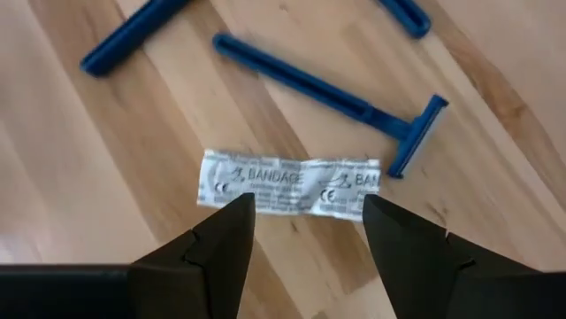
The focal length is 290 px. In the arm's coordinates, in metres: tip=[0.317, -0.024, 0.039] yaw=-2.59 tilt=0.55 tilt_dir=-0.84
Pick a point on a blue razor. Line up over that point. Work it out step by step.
Blue razor: pixel (336, 102)
Where the gripper would land: (312, 212)
Offset right in the picture ≈ 0.013 m
Offset up in the picture ≈ 0.052 m
Picture right, in the arm's axes = (cos(yaw), sin(yaw)) = (cos(-2.59), sin(-2.59)) = (-0.852, -0.524)
Picture up, in the arm's axes = (-sin(yaw), cos(yaw)) = (0.524, -0.852)
Move = offset right × picture right + offset up × picture up = 0.013 × (-0.852, -0.524) + 0.052 × (0.524, -0.852) = (0.016, -0.051) m
Goal = tip + move = (0.317, -0.024) + (0.016, -0.051) = (0.333, -0.075) m
Length of the move = √(0.016² + (-0.051)²) = 0.053 m
Lined up before the move (within 0.02 m)? 0.053 ≥ 0.02, so no
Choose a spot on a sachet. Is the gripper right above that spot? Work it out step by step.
Sachet: pixel (291, 185)
Where the gripper would land: (312, 212)
Offset right in the picture ≈ -0.010 m
Offset up in the picture ≈ 0.013 m
Picture right, in the arm's axes = (cos(yaw), sin(yaw)) = (cos(-2.59), sin(-2.59)) = (-0.852, -0.524)
Picture up, in the arm's axes = (-sin(yaw), cos(yaw)) = (0.524, -0.852)
Move = offset right × picture right + offset up × picture up = -0.010 × (-0.852, -0.524) + 0.013 × (0.524, -0.852) = (0.015, -0.006) m
Goal = tip + move = (0.317, -0.024) + (0.015, -0.006) = (0.332, -0.030) m
Length of the move = √(0.015² + (-0.006)²) = 0.016 m
Lined up (within 0.02 m)? 0.016 < 0.02, so yes
